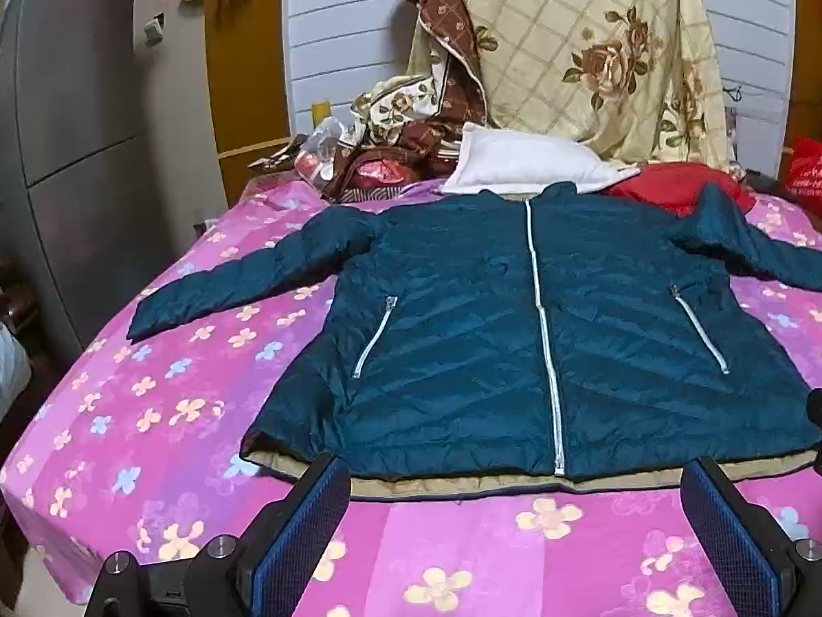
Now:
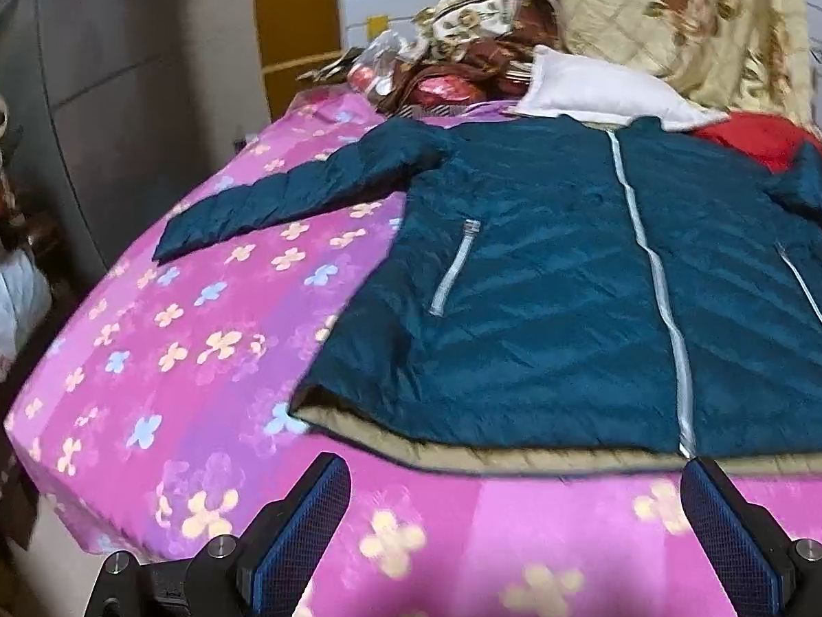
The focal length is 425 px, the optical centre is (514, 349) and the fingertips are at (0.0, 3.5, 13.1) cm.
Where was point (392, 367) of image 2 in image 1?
[319, 419]
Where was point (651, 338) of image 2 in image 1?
[531, 382]
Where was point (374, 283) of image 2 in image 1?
[308, 354]
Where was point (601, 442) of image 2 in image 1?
[483, 469]
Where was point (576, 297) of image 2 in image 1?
[470, 355]
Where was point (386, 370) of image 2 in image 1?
[314, 421]
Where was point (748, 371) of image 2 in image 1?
[623, 401]
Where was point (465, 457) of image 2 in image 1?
[376, 487]
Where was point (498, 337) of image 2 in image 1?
[404, 392]
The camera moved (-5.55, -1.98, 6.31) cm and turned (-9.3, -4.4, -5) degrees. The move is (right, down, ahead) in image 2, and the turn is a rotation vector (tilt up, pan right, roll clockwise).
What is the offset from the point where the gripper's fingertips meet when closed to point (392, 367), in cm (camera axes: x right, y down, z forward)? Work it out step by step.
Same point in image 1: (319, 419)
Lens distortion: too large to triangulate
Depth ≈ 26.1 cm
Right of the camera ≈ -7.8 cm
Down from the camera ≈ 1.1 cm
From the fingertips = (right, down, depth) - fingertips = (-7.8, 1.1, 26.1) - (0.0, 3.5, 13.1) = (-7.8, -2.4, 13.0) cm
Is that point where the fingertips would close? no
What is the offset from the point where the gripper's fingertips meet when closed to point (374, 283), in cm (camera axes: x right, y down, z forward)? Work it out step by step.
Same point in image 1: (308, 354)
Lens distortion: too large to triangulate
Depth ≈ 31.0 cm
Right of the camera ≈ -10.7 cm
Down from the camera ≈ -5.0 cm
From the fingertips = (right, down, depth) - fingertips = (-10.7, -5.0, 31.0) - (0.0, 3.5, 13.1) = (-10.7, -8.5, 17.9) cm
Is that point where the fingertips would close? no
